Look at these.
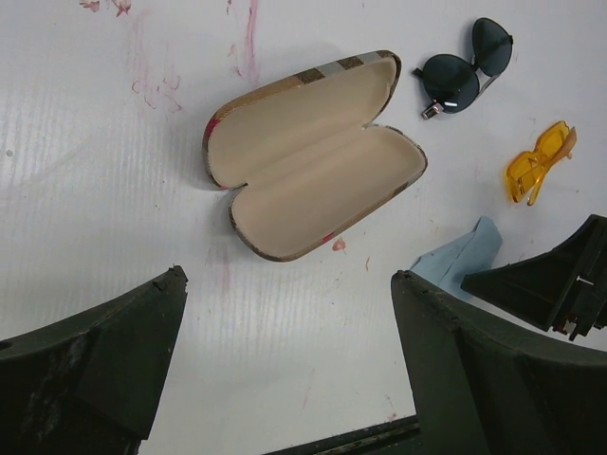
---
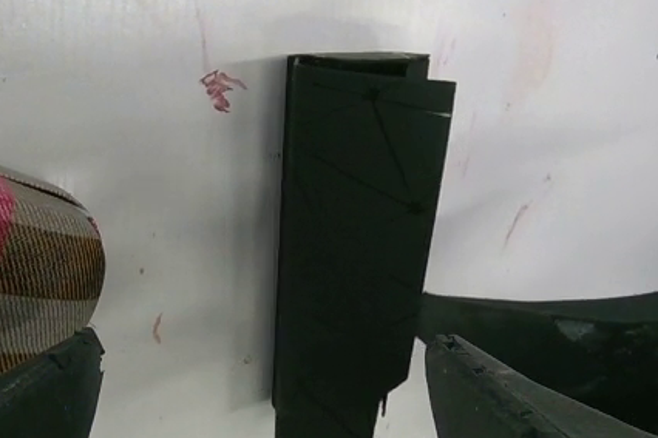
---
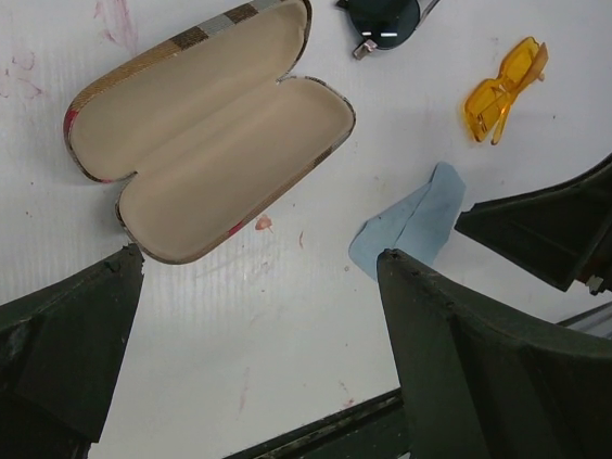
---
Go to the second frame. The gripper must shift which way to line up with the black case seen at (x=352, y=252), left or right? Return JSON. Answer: {"value": "right"}
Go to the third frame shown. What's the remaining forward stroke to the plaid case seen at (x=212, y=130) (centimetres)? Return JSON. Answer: {"value_cm": 12.4}
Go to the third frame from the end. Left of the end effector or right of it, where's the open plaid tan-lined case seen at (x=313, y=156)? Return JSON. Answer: {"value": "right"}
